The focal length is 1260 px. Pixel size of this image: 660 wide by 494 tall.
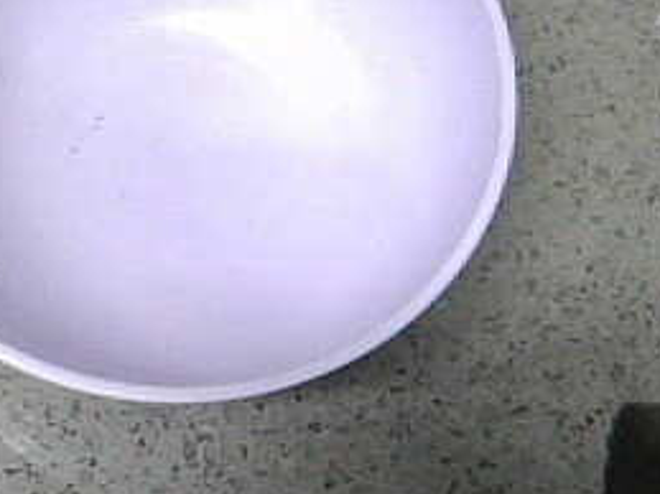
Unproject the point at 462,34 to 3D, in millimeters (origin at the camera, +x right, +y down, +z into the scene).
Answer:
(28, -45, 265)

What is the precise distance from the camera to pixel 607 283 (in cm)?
30.6

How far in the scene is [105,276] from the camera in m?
0.273

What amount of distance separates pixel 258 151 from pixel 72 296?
0.186 feet

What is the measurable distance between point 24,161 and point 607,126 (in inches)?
5.70

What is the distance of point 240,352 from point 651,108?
13.4 centimetres

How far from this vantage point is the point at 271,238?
0.930ft

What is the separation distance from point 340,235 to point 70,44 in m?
0.077

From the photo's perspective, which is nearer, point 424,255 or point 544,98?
point 424,255

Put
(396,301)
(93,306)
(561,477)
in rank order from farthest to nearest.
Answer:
1. (561,477)
2. (93,306)
3. (396,301)

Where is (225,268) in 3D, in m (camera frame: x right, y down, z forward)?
(-0.023, 0.005, 0.280)

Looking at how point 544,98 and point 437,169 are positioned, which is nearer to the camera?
point 437,169

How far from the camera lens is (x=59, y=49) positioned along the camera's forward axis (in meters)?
0.288

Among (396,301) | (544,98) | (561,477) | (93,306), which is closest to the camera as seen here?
(396,301)

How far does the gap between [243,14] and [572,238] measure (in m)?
0.096

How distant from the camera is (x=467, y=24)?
263 millimetres

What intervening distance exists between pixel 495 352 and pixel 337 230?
0.048 meters

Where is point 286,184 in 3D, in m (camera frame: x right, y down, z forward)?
(-0.010, -0.014, 0.289)

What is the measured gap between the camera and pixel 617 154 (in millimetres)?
319

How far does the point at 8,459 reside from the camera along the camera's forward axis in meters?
0.272

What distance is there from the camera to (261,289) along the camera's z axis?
277mm

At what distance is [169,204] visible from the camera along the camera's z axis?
0.285 metres
